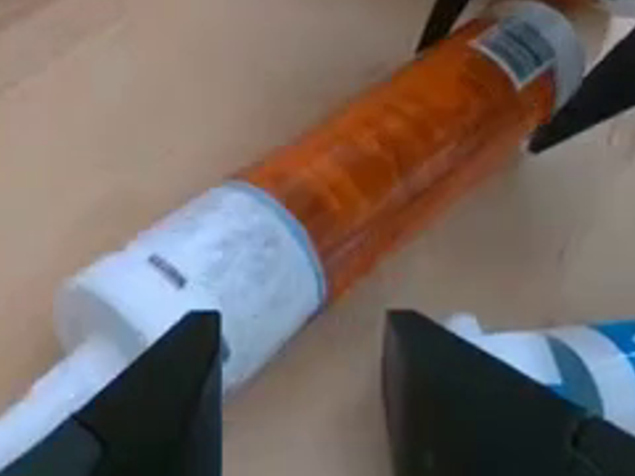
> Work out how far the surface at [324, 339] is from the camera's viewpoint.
Around 27.5 centimetres.
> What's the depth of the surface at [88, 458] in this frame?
Around 6.7 centimetres.
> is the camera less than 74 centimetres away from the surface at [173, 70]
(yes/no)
Yes.
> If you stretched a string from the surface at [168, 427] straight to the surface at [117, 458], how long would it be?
Around 0.6 centimetres.
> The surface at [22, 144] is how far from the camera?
Around 26.0 centimetres.
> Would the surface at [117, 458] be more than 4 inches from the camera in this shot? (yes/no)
No.
